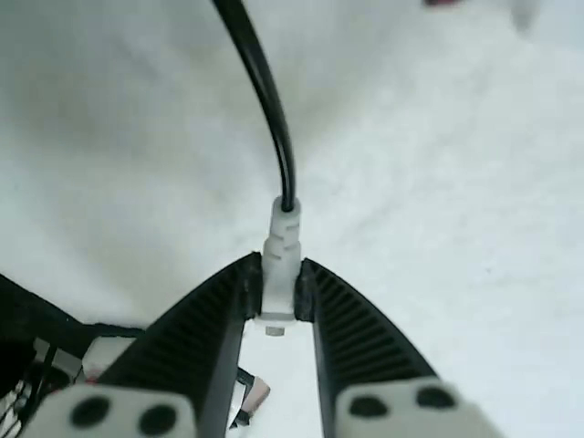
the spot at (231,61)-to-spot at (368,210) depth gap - 30 mm
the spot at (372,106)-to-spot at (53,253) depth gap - 80 mm
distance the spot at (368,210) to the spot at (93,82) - 101 mm
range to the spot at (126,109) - 138 mm
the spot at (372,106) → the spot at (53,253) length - 168 mm
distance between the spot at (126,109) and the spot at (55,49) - 26 mm
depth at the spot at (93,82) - 133 mm
